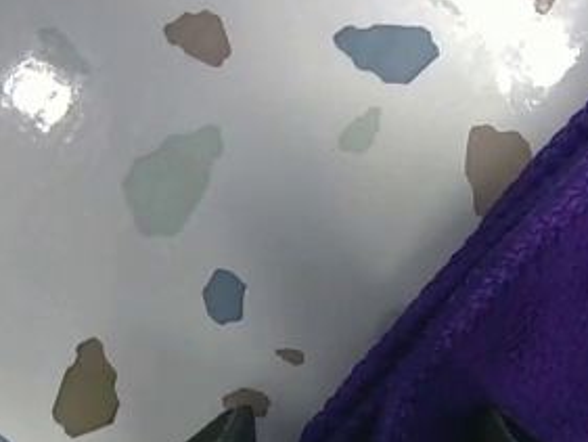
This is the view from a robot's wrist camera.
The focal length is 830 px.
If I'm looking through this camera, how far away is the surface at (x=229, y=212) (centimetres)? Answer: 14.0
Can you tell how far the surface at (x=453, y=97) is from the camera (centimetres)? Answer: 13.5
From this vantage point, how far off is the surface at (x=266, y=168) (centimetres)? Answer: 13.8
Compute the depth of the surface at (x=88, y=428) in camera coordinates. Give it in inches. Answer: 5.9
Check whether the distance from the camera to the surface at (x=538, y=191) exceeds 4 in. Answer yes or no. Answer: Yes
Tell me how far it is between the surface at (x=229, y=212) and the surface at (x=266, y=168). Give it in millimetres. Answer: 10
